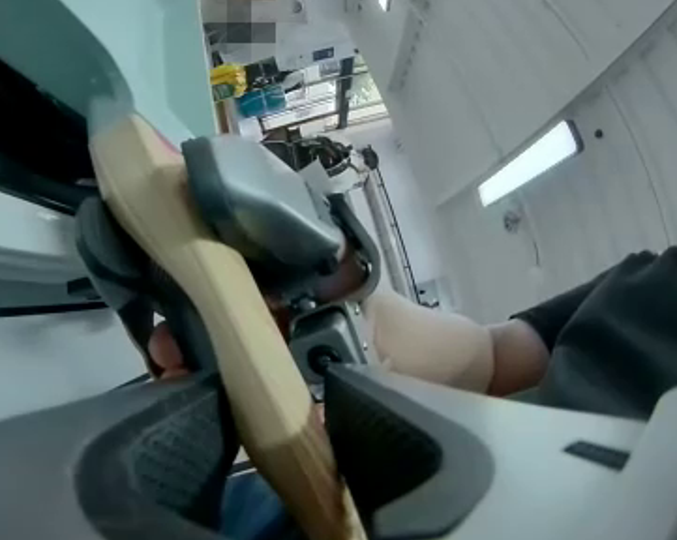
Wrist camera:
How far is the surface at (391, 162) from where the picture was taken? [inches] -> 178.0 in
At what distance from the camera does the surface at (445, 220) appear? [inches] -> 152.3 in
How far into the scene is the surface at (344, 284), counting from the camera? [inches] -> 6.8 in
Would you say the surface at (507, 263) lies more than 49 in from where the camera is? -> Yes
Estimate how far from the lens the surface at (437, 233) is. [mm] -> 3846 mm
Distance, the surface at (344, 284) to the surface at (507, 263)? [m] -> 3.253 m
